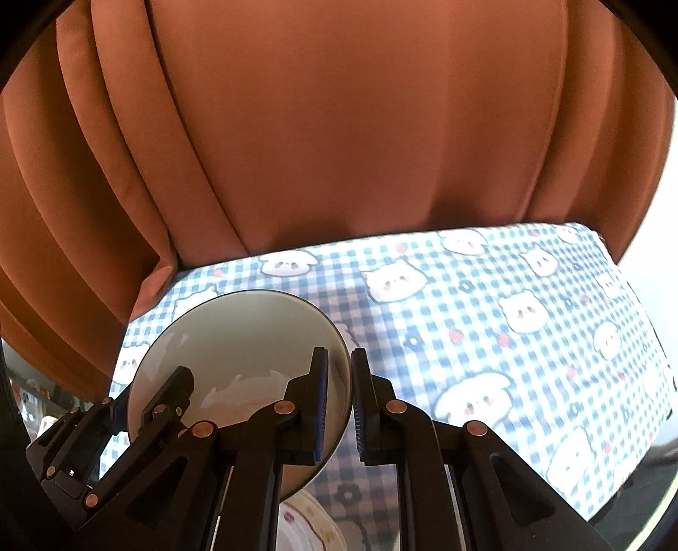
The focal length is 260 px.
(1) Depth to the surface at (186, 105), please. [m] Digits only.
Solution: 0.23
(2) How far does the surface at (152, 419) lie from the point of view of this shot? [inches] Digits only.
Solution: 4
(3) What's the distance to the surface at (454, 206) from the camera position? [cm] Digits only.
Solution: 45
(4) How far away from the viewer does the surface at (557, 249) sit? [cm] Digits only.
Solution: 44
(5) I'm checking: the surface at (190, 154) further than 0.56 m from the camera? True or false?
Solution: False.
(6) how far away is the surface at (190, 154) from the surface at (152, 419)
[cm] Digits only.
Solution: 33
